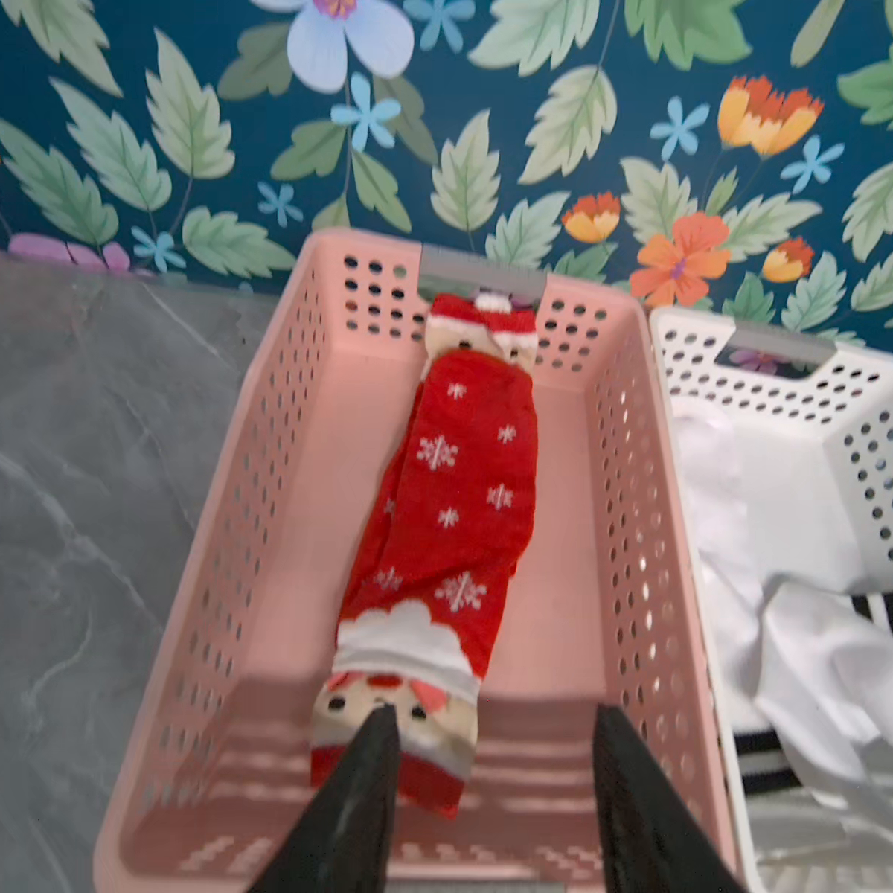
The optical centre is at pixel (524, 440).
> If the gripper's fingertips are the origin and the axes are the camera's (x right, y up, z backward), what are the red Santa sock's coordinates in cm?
[-3.1, 1.3, -19.0]
